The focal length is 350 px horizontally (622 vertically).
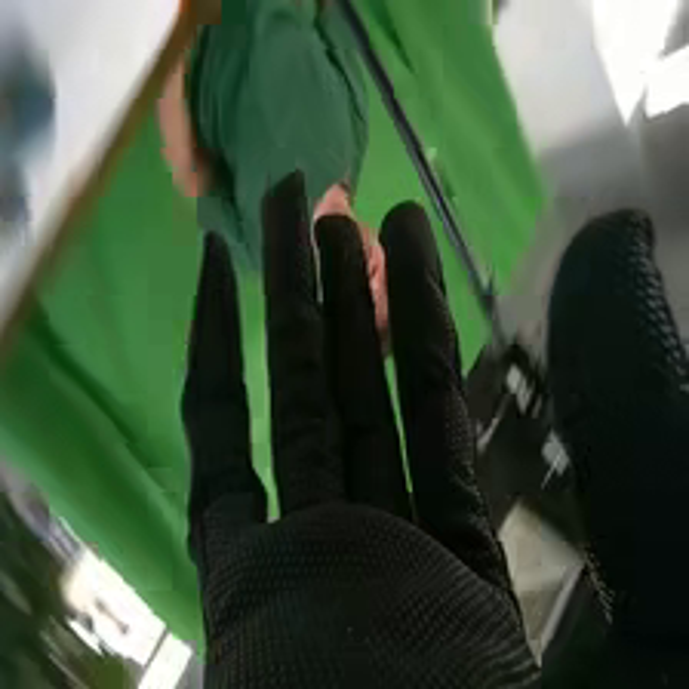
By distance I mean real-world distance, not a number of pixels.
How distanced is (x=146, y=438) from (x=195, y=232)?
45.2 cm

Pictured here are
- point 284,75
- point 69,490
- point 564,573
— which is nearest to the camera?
point 284,75

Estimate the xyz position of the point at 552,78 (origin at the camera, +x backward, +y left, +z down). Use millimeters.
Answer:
(-2682, -1589, -1156)

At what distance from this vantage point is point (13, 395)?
1.112 meters

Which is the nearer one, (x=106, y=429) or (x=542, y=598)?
(x=106, y=429)

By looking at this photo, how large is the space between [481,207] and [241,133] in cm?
106.0

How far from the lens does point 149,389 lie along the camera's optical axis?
1.241 metres

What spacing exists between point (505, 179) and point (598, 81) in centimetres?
159.2

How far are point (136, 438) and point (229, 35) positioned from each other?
2.856 feet

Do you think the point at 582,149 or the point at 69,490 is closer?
the point at 69,490

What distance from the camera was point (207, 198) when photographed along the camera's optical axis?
0.897 meters

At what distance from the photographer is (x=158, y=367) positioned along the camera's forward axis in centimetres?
124.7

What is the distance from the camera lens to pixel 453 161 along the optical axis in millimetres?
1451

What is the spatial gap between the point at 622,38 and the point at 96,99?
117.12 inches

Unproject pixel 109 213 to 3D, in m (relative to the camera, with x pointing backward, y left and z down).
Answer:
(-1.151, 0.797, -0.242)

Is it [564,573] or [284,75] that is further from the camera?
[564,573]

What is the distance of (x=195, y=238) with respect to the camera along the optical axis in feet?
4.112

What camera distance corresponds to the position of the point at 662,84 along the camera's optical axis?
2190 millimetres

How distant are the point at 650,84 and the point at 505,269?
162.1 centimetres

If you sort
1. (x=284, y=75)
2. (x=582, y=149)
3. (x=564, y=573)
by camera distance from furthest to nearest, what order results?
(x=582, y=149)
(x=564, y=573)
(x=284, y=75)

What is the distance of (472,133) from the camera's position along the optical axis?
1454mm

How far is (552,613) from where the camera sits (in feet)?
6.283

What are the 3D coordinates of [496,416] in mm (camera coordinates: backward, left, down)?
(-2736, -1174, 330)
